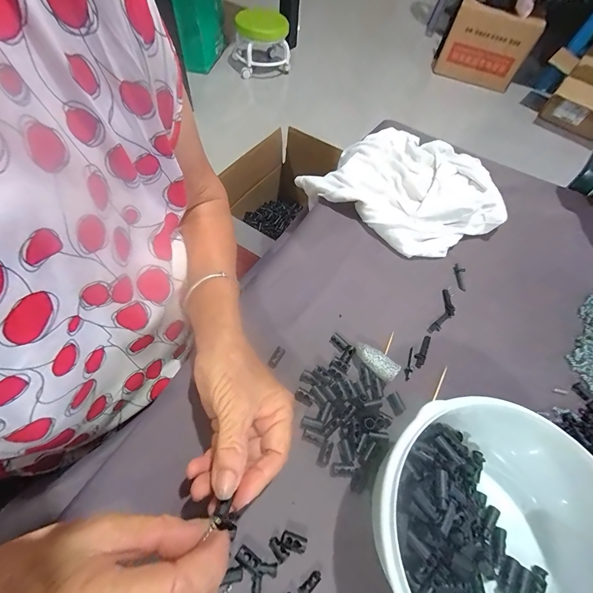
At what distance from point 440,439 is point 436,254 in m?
0.221

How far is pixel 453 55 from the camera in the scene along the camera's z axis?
5.301 ft

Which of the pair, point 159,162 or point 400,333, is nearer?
point 159,162

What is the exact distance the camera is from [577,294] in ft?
1.225

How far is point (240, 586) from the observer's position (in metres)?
0.221

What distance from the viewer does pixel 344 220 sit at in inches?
16.15

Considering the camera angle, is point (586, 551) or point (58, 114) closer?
point (58, 114)

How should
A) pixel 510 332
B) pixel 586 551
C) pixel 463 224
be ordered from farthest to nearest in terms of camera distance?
1. pixel 463 224
2. pixel 510 332
3. pixel 586 551

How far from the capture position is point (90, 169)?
18.9 cm

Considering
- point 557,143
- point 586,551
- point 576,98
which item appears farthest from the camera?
point 557,143

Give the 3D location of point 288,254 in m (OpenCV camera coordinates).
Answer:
(-0.010, -0.050, 0.371)

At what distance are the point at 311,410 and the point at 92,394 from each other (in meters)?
0.189

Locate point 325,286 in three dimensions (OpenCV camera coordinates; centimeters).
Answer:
(3.4, -1.1, 35.6)

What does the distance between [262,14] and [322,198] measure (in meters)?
1.404

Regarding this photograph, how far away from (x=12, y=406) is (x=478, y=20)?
2058mm

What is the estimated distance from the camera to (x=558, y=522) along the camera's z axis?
0.782 ft

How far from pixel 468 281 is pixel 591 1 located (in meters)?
2.116

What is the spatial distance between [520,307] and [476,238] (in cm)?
10.4

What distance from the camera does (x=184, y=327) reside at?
1.023 ft

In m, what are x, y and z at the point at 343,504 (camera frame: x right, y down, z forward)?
(0.038, 0.171, 0.255)

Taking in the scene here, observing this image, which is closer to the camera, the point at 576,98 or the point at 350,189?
the point at 350,189

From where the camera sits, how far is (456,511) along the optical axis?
0.217 metres

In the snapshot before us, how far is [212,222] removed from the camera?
0.322m
